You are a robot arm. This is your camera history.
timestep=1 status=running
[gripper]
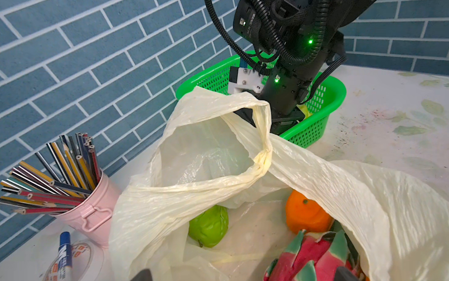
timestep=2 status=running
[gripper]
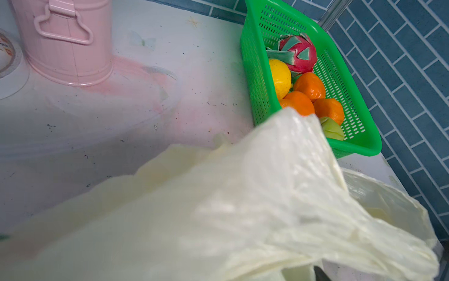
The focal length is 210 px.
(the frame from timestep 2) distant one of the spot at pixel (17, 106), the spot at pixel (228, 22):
The spot at pixel (228, 22).
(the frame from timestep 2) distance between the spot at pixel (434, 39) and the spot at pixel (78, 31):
29.8 in.
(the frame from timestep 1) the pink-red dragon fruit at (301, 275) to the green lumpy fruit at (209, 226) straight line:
6.2 in.
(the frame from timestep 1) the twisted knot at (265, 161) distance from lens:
6.8 in.
